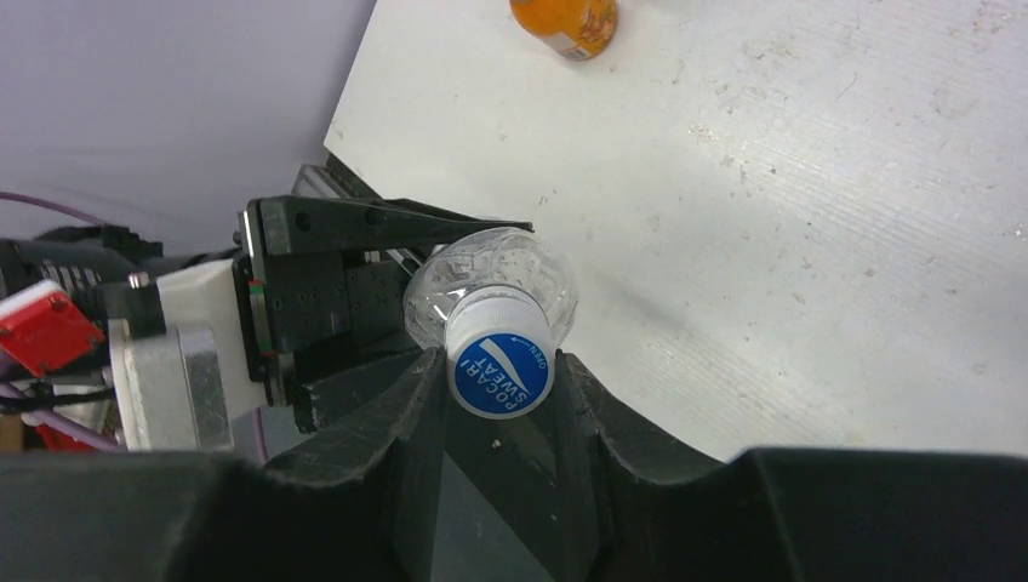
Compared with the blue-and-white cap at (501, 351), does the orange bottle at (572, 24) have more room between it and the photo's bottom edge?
yes
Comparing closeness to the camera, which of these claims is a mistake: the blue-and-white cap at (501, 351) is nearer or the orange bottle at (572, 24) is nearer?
the orange bottle is nearer
